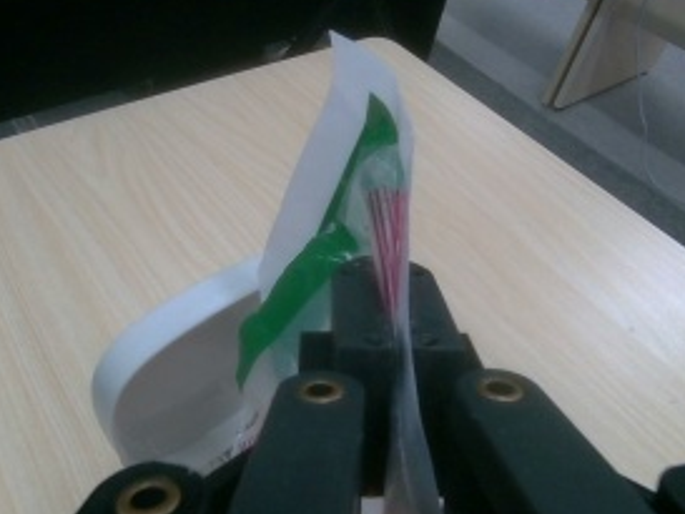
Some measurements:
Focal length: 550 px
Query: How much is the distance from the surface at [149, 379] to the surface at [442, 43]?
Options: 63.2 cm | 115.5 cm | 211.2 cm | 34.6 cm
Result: 211.2 cm
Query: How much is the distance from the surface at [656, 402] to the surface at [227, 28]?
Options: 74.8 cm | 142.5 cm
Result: 74.8 cm
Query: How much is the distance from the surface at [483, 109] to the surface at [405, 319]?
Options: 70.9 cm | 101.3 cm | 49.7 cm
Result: 49.7 cm
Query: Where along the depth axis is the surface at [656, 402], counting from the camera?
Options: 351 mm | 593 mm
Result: 351 mm
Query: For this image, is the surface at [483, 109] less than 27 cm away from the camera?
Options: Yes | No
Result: No
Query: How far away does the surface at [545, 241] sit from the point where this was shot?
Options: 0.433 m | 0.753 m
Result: 0.433 m
